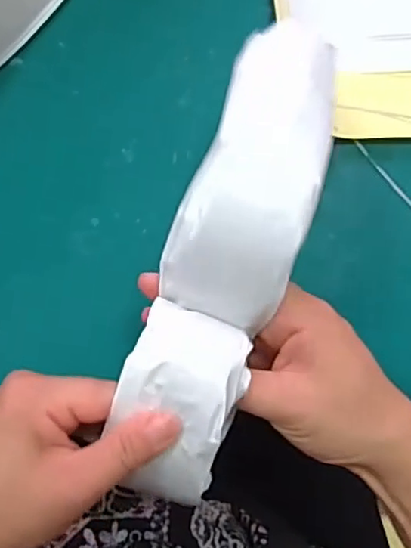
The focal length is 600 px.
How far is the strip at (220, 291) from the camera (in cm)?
28.5
